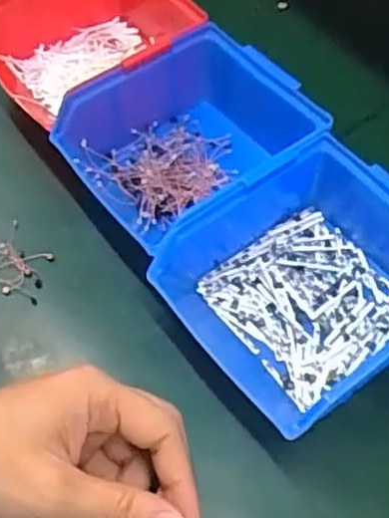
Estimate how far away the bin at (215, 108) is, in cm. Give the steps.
Endpoints: (89, 189), (271, 62)
Real size ~ 14.5 cm
Size in the image = sqrt((271 - 89)**2 + (189 - 62)**2) = 222 px
Focal length ~ 670 px
Depth = focal length * real size / size in the image = 670 * 14.5 / 222 = 43.8 cm
